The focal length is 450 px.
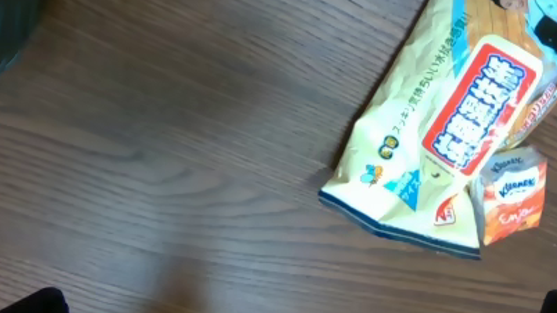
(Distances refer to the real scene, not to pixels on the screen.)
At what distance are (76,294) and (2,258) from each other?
0.064 metres

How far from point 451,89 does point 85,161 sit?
0.275 meters

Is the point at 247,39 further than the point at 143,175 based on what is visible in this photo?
No

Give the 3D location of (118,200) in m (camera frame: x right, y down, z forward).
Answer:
(-0.123, 0.034, 0.353)

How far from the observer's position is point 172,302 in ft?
1.269

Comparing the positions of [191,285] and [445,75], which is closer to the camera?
[445,75]

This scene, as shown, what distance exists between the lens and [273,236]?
372mm

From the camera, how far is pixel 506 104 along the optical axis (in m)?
0.323

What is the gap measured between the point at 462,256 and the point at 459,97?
13.6 centimetres

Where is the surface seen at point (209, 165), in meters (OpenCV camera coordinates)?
(-0.052, 0.007, 0.348)

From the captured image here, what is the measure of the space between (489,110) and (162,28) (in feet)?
0.795

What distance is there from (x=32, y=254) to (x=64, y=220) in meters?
0.041

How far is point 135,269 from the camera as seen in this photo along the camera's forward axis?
374 millimetres

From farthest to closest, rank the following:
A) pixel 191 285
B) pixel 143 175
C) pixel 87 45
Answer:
pixel 191 285 > pixel 143 175 > pixel 87 45

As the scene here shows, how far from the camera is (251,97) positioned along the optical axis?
33.3 centimetres

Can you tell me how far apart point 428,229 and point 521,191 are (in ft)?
0.248

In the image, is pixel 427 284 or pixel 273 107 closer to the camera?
pixel 273 107

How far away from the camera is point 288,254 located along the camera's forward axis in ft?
1.243

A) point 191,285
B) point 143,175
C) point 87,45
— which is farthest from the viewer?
point 191,285

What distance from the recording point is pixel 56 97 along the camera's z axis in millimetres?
324

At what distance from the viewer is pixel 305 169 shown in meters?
0.355

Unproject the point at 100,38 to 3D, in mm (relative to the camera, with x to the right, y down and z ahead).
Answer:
(-122, -81, 313)

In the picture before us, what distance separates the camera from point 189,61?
0.322m
